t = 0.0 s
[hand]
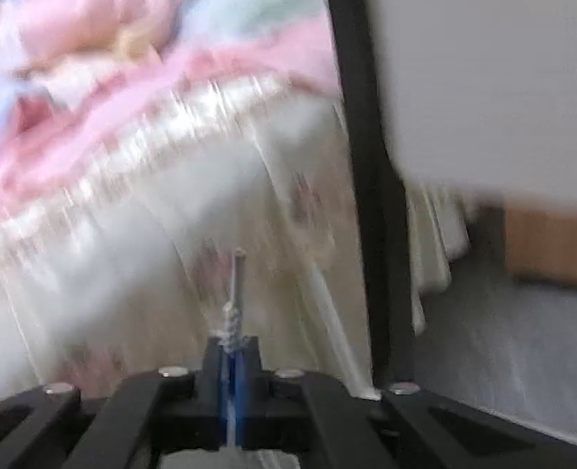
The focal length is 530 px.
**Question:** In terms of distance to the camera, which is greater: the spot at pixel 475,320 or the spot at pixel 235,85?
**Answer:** the spot at pixel 475,320

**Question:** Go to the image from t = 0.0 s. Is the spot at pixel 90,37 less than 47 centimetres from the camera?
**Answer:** no

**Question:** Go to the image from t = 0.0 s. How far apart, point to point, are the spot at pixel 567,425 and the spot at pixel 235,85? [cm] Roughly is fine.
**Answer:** 74 centimetres

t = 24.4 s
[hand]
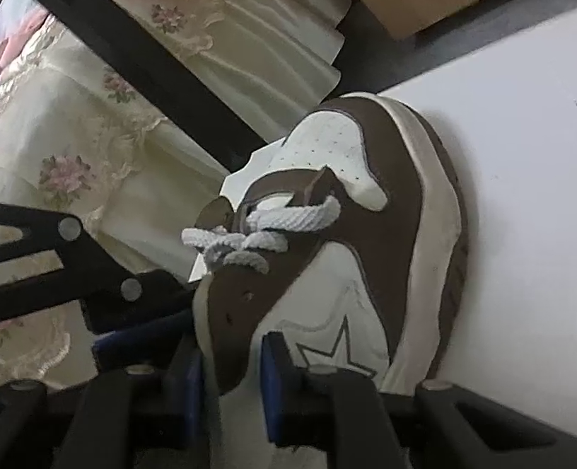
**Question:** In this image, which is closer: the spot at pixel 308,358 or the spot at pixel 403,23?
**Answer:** the spot at pixel 308,358

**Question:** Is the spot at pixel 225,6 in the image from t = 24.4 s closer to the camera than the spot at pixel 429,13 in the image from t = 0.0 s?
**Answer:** no

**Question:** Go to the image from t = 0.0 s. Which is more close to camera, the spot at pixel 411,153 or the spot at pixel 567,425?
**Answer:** the spot at pixel 411,153

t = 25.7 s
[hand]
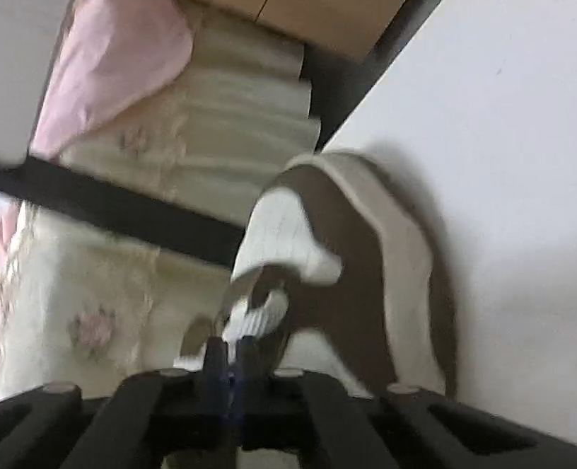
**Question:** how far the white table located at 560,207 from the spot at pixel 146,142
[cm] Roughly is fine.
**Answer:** 63 centimetres

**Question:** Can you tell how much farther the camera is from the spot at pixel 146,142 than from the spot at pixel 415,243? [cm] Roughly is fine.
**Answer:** 50 centimetres

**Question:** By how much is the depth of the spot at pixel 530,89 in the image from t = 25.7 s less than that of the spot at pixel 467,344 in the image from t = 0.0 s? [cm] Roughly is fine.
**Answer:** 75 centimetres

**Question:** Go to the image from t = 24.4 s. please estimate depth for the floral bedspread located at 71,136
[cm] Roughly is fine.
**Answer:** 52 centimetres

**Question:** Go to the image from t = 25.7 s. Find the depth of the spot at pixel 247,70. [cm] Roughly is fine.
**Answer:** 96 centimetres

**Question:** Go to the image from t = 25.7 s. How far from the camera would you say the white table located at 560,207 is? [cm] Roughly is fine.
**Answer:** 18 centimetres

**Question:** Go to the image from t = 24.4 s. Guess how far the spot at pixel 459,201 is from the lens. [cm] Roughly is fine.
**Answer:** 24 centimetres

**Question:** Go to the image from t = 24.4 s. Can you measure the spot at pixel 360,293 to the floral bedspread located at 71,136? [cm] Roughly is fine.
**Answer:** 43 centimetres

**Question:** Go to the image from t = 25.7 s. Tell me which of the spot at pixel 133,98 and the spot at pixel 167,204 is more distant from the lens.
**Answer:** the spot at pixel 133,98

